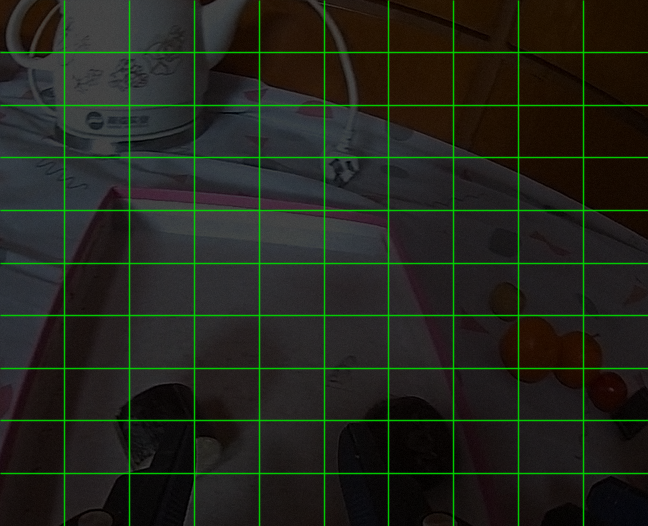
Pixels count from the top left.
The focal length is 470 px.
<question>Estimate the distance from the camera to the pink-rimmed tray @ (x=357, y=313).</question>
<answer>274 millimeters</answer>
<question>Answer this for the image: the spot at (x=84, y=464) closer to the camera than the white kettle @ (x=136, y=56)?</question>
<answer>yes</answer>
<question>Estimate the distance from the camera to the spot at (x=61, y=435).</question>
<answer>164 millimeters</answer>
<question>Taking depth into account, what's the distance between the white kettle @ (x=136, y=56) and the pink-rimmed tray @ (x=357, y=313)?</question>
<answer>266 millimeters</answer>
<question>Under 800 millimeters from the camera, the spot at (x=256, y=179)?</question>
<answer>yes</answer>
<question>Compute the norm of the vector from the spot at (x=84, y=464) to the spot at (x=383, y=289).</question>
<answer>204 millimeters</answer>
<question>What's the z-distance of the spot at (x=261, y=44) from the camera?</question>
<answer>481 millimeters</answer>
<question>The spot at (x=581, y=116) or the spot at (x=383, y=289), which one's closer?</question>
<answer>the spot at (x=383, y=289)</answer>
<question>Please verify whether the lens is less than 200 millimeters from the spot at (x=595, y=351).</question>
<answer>no</answer>
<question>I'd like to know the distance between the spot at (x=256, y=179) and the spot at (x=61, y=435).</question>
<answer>240 millimeters</answer>
